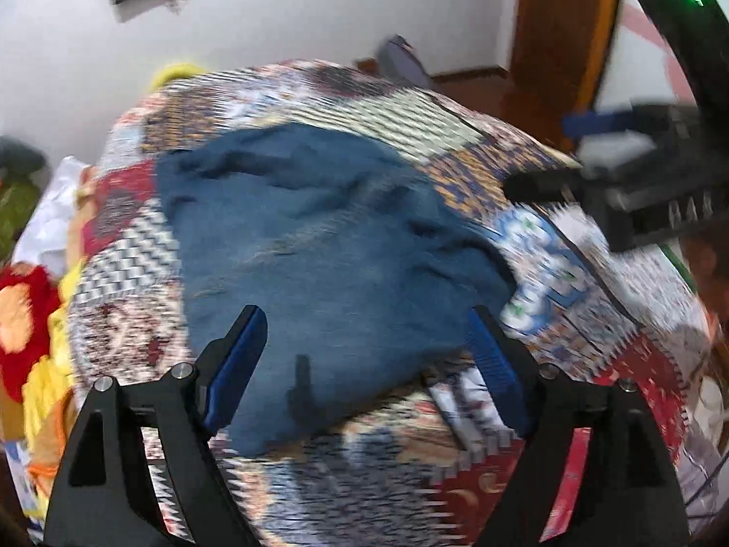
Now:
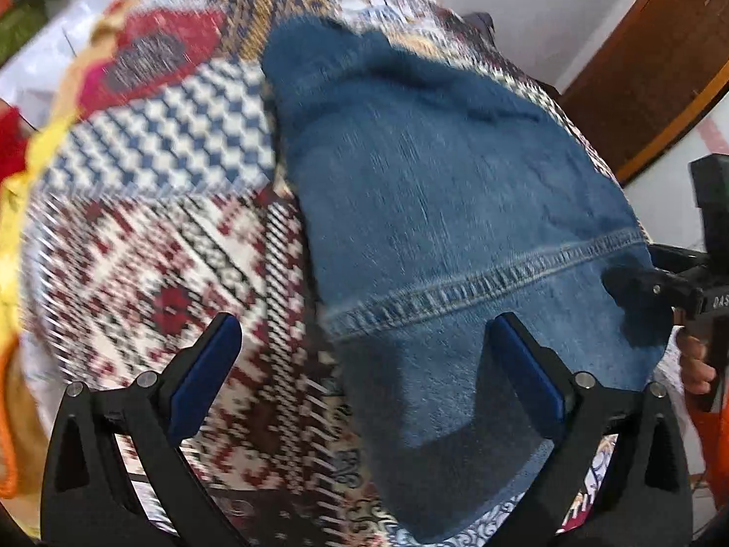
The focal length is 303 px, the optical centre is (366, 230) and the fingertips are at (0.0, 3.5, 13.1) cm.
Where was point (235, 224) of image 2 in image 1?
[176, 293]
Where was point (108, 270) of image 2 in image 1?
[119, 341]
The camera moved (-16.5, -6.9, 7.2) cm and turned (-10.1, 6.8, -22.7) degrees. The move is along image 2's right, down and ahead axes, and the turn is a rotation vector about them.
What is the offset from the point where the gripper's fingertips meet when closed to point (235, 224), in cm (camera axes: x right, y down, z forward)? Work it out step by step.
Same point in image 1: (176, 293)
Lens distortion: too large to triangulate
Depth by eye ≈ 19.4 cm
Right of the camera ≈ -9.0 cm
Down from the camera ≈ -0.4 cm
Offset = (right, down, depth) − fingertips = (-9.0, -0.4, 19.4) − (0.0, 3.5, 13.1) = (-9.0, -3.9, 6.3) cm
Between the fingers? no
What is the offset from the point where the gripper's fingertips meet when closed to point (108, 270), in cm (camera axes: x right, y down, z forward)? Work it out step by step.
Same point in image 1: (119, 341)
Lens distortion: too large to triangulate
Depth by eye ≈ 15.9 cm
Right of the camera ≈ -18.8 cm
Down from the camera ≈ 2.9 cm
Offset = (right, down, depth) − fingertips = (-18.8, 2.9, 15.9) − (0.0, 3.5, 13.1) = (-18.8, -0.6, 2.8) cm
Between the fingers? no
